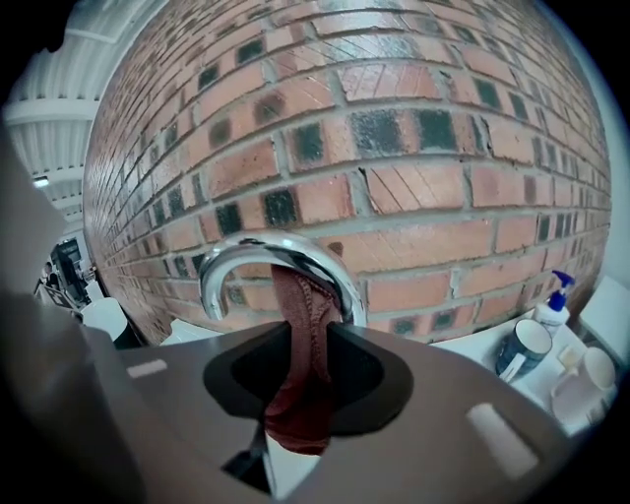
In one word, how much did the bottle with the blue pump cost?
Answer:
Unknown
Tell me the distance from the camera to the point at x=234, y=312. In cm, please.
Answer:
24.9
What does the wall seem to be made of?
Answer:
The wall seems to be made of bricks with mortar between them.
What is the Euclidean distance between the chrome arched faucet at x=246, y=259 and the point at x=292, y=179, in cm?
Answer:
10.6
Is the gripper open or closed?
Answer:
Closed on the reddish cloth
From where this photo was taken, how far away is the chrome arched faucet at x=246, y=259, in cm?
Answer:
9.2
